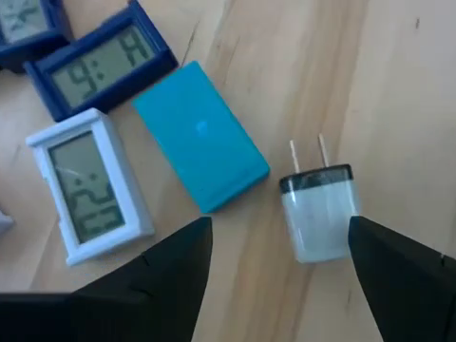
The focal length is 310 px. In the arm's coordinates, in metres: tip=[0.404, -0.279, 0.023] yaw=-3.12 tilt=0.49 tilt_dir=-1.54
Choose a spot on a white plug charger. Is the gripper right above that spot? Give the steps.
White plug charger: pixel (321, 214)
Going straight down, the gripper lands at: (277, 225)
Offset right in the picture ≈ 0.015 m
Offset up in the picture ≈ 0.005 m
Picture right, in the arm's axes = (cos(yaw), sin(yaw)) = (cos(-3.12), sin(-3.12)) = (-1.000, -0.022)
Picture up, in the arm's axes = (-sin(yaw), cos(yaw)) = (0.022, -1.000)
Move = offset right * picture right + offset up * picture up = 0.015 * (-1.000, -0.022) + 0.005 * (0.022, -1.000) = (-0.015, -0.005) m
Goal = tip + move = (0.404, -0.279) + (-0.015, -0.005) = (0.389, -0.284) m
Distance to move = sqrt((-0.015)^2 + (-0.005)^2) = 0.016 m
Lined up (within 0.02 m)? 0.016 < 0.02, so yes
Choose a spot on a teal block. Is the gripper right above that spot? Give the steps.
Teal block: pixel (203, 135)
Going straight down, the gripper lands at: (277, 225)
Offset right in the picture ≈ -0.033 m
Offset up in the picture ≈ 0.039 m
Picture right, in the arm's axes = (cos(yaw), sin(yaw)) = (cos(-3.12), sin(-3.12)) = (-1.000, -0.022)
Picture up, in the arm's axes = (-sin(yaw), cos(yaw)) = (0.022, -1.000)
Move = offset right * picture right + offset up * picture up = -0.033 * (-1.000, -0.022) + 0.039 * (0.022, -1.000) = (0.034, -0.038) m
Goal = tip + move = (0.404, -0.279) + (0.034, -0.038) = (0.438, -0.317) m
Distance to move = sqrt(0.034^2 + (-0.038)^2) = 0.051 m
Lined up (within 0.02 m)? 0.051 >= 0.02, so no
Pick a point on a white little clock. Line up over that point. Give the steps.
White little clock: pixel (92, 185)
Going straight down, the gripper lands at: (277, 225)
Offset right in the picture ≈ -0.083 m
Offset up in the picture ≈ 0.018 m
Picture right, in the arm's axes = (cos(yaw), sin(yaw)) = (cos(-3.12), sin(-3.12)) = (-1.000, -0.022)
Picture up, in the arm's axes = (-sin(yaw), cos(yaw)) = (0.022, -1.000)
Move = offset right * picture right + offset up * picture up = -0.083 * (-1.000, -0.022) + 0.018 * (0.022, -1.000) = (0.083, -0.016) m
Goal = tip + move = (0.404, -0.279) + (0.083, -0.016) = (0.487, -0.295) m
Distance to move = sqrt(0.083^2 + (-0.016)^2) = 0.085 m
Lined up to begin with (within 0.02 m)? 0.085 >= 0.02, so no
